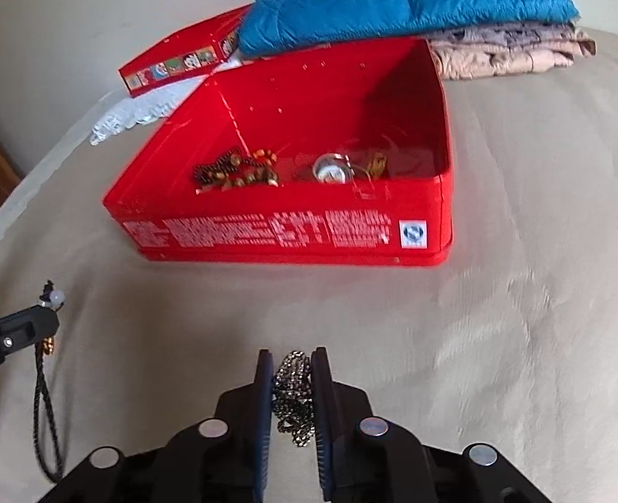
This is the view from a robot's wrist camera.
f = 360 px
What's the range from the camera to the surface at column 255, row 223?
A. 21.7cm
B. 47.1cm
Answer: A
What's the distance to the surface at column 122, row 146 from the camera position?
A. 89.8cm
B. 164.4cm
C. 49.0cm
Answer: C
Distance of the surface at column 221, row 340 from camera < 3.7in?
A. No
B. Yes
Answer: A
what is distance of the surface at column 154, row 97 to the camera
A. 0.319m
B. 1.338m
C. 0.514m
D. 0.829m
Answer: C
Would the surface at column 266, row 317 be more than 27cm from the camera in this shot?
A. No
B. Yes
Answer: A
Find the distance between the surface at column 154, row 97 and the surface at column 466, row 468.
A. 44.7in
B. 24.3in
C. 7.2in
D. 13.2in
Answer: B
